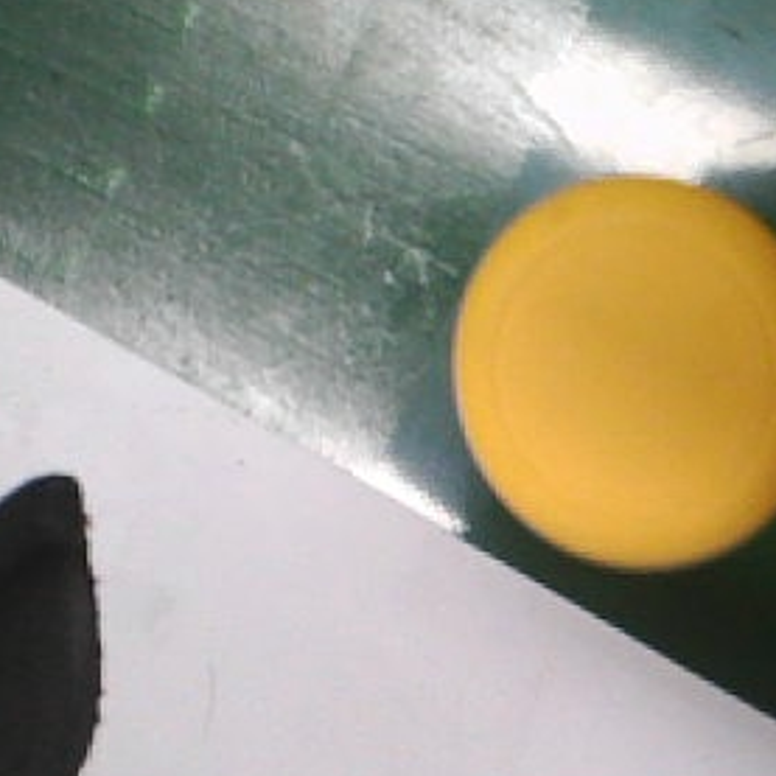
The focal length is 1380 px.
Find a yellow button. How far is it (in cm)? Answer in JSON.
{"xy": [642, 357], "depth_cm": 13.4}
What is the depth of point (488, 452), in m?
0.138
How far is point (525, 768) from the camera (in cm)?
28.6
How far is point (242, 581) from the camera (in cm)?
29.9
